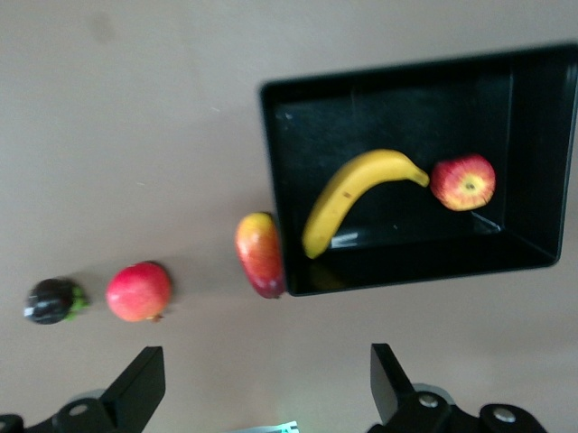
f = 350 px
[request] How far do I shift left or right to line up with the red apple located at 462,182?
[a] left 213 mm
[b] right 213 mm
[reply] [b]
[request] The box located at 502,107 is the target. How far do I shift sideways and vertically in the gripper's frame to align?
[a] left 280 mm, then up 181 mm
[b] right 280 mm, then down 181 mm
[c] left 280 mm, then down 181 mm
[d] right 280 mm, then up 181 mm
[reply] [d]
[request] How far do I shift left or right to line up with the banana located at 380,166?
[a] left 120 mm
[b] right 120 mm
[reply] [b]
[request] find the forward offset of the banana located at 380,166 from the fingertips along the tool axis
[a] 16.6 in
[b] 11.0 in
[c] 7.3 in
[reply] [b]
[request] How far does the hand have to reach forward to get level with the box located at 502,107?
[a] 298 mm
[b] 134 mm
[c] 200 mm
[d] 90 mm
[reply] [a]
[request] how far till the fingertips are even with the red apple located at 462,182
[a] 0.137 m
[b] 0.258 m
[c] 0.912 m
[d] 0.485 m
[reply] [b]
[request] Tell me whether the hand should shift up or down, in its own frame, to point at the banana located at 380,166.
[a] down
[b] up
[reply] [b]
